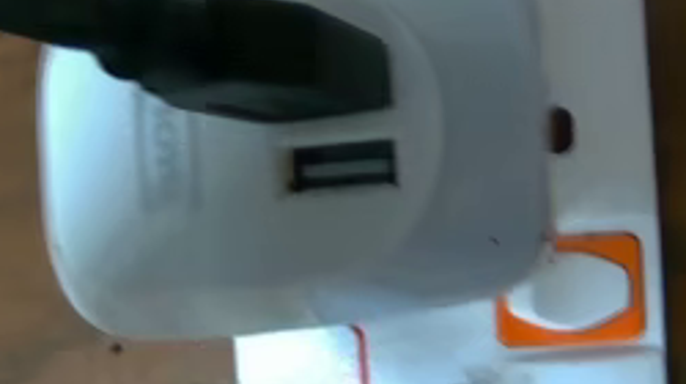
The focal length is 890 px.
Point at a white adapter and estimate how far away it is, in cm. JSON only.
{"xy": [234, 229], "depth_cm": 10.9}
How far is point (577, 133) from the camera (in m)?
0.130
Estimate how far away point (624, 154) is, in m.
0.130
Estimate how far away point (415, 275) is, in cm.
10.4
